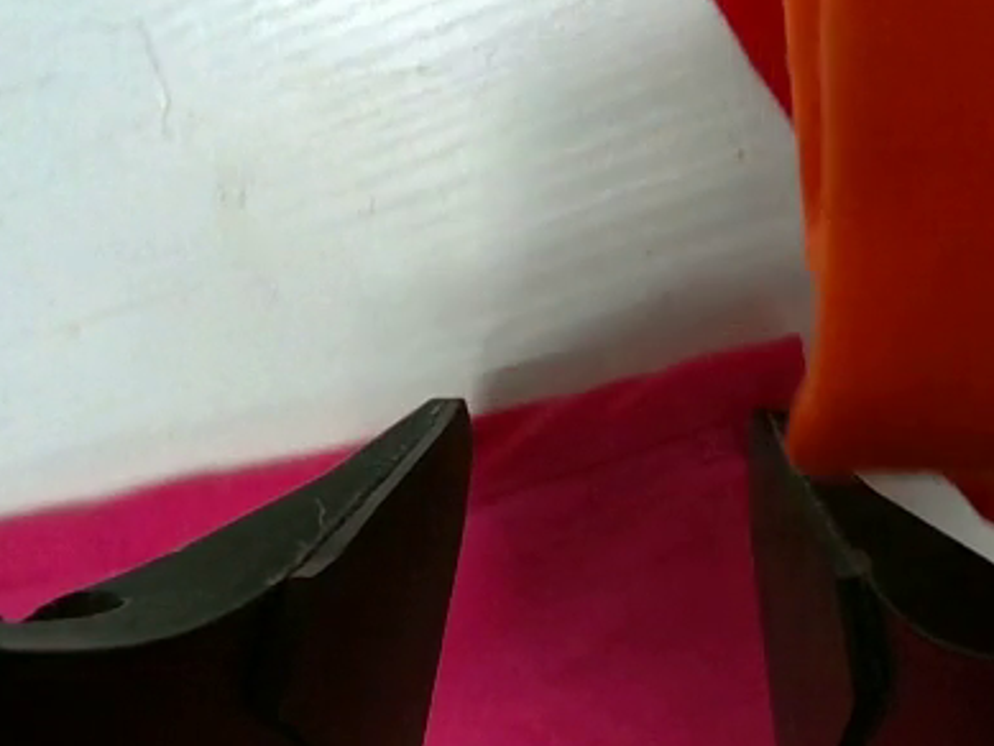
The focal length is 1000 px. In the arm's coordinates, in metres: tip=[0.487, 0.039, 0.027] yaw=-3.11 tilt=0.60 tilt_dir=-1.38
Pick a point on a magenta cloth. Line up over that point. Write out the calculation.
Magenta cloth: pixel (599, 721)
Spot straight below the gripper: (617, 406)
Error right in the image ~ -0.003 m
Error up in the image ~ -0.063 m
Image right, in the arm's axes = (cos(yaw), sin(yaw)) = (cos(-3.11), sin(-3.11)) = (-1.000, -0.032)
Image up, in the arm's axes = (-sin(yaw), cos(yaw)) = (0.032, -1.000)
Move = error right * image right + error up * image up = -0.003 * (-1.000, -0.032) + (-0.063) * (0.032, -1.000) = (0.001, 0.063) m
New position = tip + move = (0.487, 0.039) + (0.001, 0.063) = (0.488, 0.102) m
Length of the move = sqrt(0.001**2 + 0.063**2) = 0.063 m
Lined up before moving (within 0.02 m)? 0.063 >= 0.02, so no
